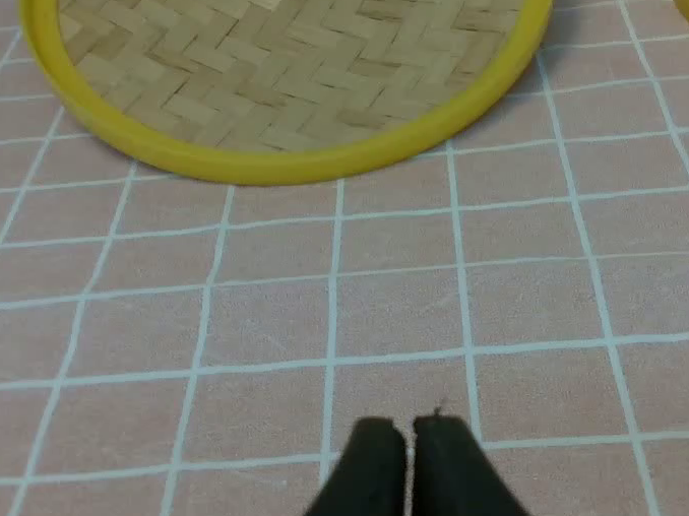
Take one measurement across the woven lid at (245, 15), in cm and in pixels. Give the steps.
Physical size ≈ 22.3 cm
Opposite edges: (59, 15), (517, 15)
Size in the image = 517 - 59 = 458 px
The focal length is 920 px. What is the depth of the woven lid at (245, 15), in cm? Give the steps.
Depth = focal length × physical size / size in the image = 920 × 22.3 / 458 = 44.8 cm
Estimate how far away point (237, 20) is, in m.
0.462
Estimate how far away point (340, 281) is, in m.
0.345
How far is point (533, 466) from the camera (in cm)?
27.5
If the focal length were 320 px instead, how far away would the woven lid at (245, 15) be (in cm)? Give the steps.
Depth = focal length × physical size / size in the image = 320 × 22.3 / 458 = 15.6 cm
